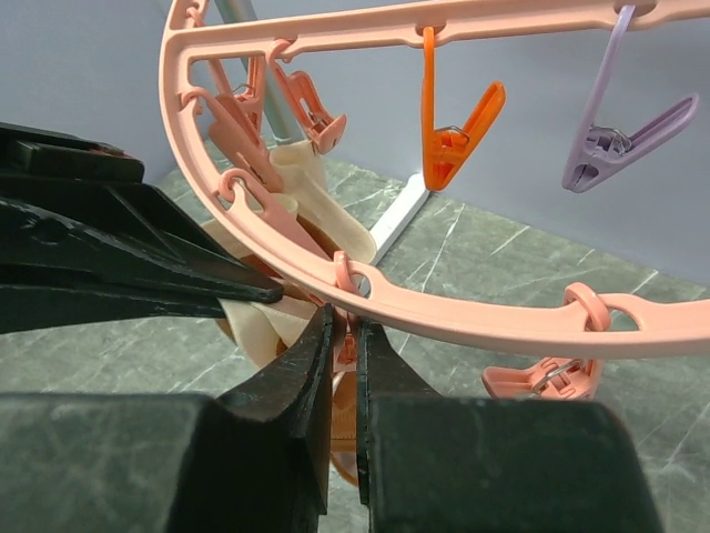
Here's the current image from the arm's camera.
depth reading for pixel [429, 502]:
29 millimeters.
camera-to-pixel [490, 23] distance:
142 millimeters.
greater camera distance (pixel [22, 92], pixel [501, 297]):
Pixel [22, 92].
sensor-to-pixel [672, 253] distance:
460 millimeters.
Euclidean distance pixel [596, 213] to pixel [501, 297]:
139 millimeters.
